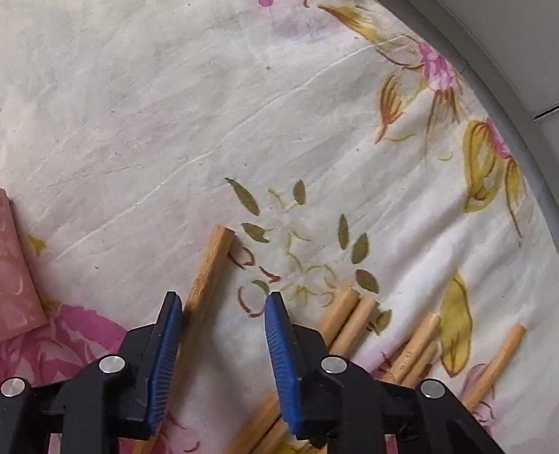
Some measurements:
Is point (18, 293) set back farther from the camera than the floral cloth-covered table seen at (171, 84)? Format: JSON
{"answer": false}
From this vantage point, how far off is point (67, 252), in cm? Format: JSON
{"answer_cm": 12.2}
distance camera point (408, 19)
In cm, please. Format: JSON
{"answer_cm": 52.2}
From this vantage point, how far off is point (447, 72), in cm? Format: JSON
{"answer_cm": 15.5}
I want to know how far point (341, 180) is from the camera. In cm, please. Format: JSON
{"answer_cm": 14.0}
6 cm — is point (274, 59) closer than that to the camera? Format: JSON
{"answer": false}
